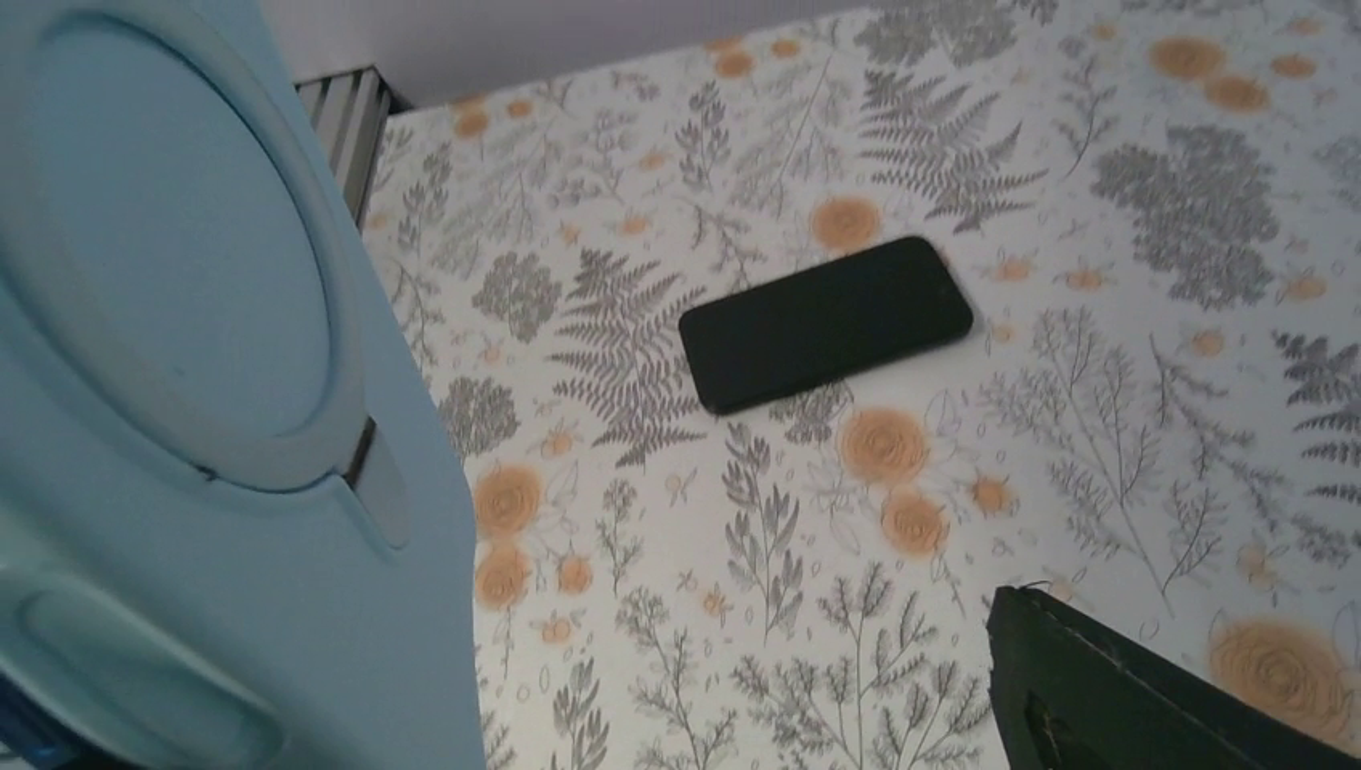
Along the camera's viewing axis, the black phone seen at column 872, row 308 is 0.370 m out.
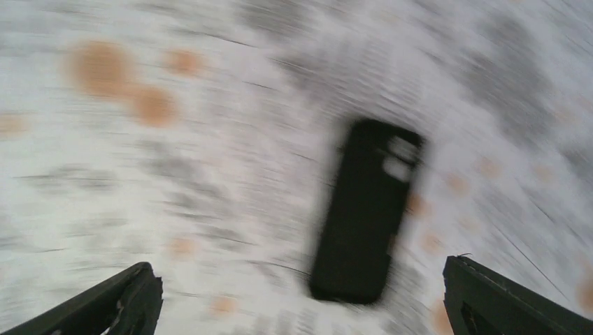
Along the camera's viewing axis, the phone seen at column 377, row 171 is 0.255 m out.
